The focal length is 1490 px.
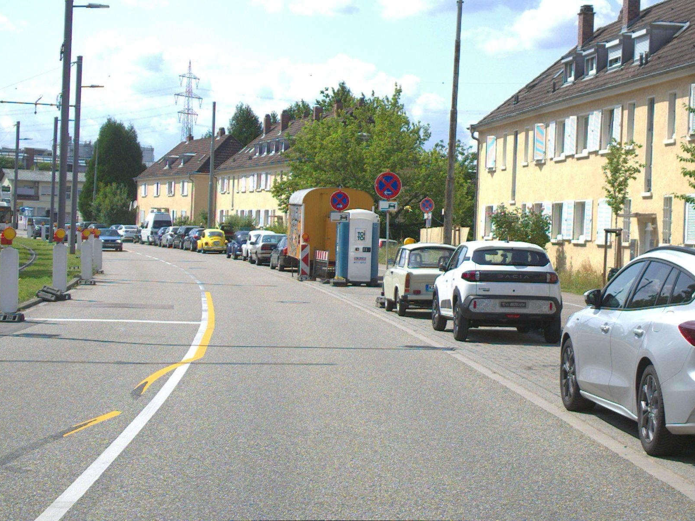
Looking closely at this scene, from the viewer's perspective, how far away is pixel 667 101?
43.6m

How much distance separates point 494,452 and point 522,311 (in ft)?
35.8

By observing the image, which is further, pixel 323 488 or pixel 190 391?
pixel 190 391

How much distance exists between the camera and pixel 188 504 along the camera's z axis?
8536 mm

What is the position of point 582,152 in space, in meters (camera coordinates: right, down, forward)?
(8.15, -3.72, 51.72)

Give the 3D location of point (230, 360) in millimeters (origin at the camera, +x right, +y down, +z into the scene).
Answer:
(-1380, 1172, 17572)

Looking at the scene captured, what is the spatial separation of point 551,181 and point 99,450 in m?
46.4

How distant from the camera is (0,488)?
8.86 meters

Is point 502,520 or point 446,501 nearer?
point 502,520

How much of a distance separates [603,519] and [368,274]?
37165 mm

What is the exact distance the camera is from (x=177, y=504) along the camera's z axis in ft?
27.7

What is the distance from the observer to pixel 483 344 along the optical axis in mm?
20695

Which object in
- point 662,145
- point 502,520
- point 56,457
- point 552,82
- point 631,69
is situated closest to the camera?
point 502,520

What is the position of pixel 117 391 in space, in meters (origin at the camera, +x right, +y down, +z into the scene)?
(-2.19, 1.25, 14.19)

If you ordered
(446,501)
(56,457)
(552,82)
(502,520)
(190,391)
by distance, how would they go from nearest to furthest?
(502,520) < (446,501) < (56,457) < (190,391) < (552,82)

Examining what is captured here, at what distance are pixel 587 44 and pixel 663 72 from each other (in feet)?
71.5

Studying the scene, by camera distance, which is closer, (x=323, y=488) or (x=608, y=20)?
(x=323, y=488)

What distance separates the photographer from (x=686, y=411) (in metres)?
9.83

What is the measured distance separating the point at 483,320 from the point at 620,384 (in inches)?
404

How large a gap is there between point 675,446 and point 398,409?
3424 millimetres

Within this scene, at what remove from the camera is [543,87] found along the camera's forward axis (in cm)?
6210

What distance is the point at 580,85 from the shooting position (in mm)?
54124

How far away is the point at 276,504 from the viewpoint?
28.3 feet
